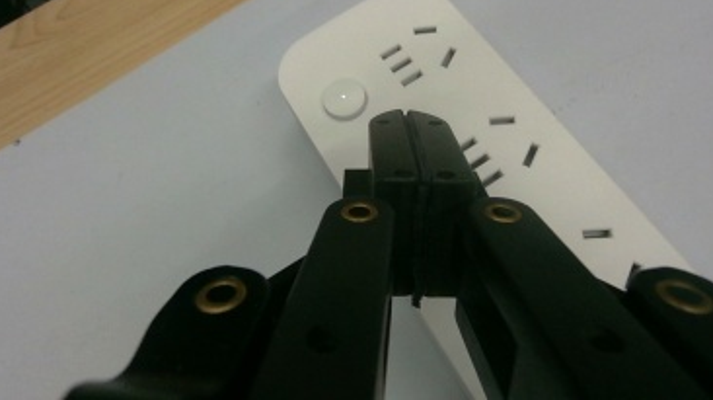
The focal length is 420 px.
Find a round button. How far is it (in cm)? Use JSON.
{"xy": [343, 94], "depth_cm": 14.4}
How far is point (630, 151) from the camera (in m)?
0.16
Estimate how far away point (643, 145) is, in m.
0.16
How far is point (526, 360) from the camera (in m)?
0.06
